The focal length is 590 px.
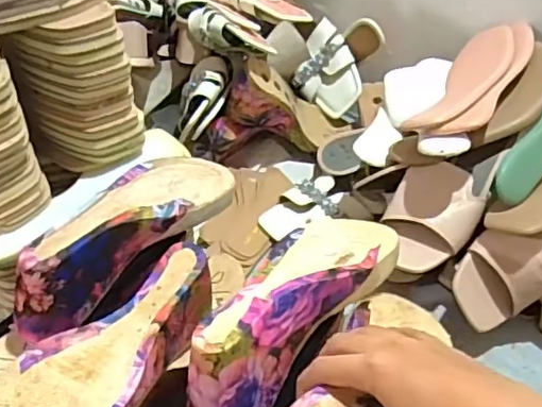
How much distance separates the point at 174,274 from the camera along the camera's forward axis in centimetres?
46.3

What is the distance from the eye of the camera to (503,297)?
662 millimetres

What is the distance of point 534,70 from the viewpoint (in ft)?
2.355

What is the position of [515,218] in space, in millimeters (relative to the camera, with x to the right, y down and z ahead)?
(261, 16, 650)

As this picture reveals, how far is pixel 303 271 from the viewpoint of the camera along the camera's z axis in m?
0.462

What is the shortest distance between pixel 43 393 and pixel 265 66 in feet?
1.818

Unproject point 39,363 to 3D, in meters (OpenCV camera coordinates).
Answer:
(-0.156, 0.108, 0.390)

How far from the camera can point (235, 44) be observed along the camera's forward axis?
80.2 centimetres

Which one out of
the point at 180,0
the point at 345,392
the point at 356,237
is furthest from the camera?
the point at 180,0

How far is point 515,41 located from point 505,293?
12.17 inches

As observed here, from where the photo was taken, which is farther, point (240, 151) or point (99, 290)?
point (240, 151)

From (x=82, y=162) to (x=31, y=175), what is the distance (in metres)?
0.080

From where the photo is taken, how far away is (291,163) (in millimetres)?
909

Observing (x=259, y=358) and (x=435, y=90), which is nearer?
(x=259, y=358)

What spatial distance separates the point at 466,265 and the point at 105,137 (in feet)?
1.356

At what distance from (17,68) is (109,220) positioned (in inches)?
8.02

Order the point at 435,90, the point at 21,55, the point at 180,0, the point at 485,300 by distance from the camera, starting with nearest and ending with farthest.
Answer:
the point at 21,55
the point at 485,300
the point at 435,90
the point at 180,0

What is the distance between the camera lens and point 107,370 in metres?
0.399

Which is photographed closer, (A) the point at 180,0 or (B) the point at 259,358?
(B) the point at 259,358

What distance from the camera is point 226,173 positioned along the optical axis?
56.9 cm

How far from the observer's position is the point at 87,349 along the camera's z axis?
40.5 cm

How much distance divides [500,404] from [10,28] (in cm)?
47.2

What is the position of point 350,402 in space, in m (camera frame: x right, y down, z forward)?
(0.049, 0.123, 0.367)
